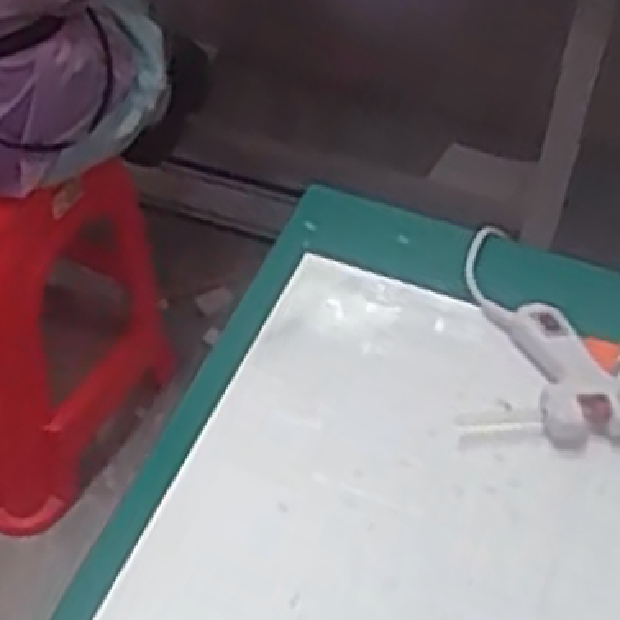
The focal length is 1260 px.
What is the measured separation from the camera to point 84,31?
4.329 feet

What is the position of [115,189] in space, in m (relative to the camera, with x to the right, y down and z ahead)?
(-0.252, -0.157, 1.618)

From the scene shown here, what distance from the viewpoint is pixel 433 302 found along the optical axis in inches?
35.67

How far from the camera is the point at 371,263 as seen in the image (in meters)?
0.948

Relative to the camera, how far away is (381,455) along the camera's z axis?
2.676 feet

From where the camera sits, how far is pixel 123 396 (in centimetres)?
167.6

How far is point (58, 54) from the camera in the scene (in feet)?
4.246

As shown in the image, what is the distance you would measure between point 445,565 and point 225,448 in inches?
6.19

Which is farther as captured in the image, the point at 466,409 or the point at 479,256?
the point at 479,256

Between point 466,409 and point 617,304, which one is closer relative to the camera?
point 466,409

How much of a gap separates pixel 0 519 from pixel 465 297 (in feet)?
3.102

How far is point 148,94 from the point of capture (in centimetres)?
143.6

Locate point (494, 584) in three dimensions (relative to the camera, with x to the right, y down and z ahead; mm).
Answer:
(106, 158, 748)

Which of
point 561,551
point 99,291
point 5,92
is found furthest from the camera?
point 99,291

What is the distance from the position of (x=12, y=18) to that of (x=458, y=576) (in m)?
0.733

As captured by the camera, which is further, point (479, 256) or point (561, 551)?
point (479, 256)

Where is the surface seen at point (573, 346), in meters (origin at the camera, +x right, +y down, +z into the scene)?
(0.175, 0.024, 0.861)

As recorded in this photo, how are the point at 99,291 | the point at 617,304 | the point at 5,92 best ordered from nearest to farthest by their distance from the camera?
the point at 617,304, the point at 5,92, the point at 99,291

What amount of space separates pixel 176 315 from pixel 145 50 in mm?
642

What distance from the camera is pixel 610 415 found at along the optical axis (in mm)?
824

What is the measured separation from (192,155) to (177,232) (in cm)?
14.2

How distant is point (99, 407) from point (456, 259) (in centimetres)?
81.4

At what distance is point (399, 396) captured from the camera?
2.768 feet
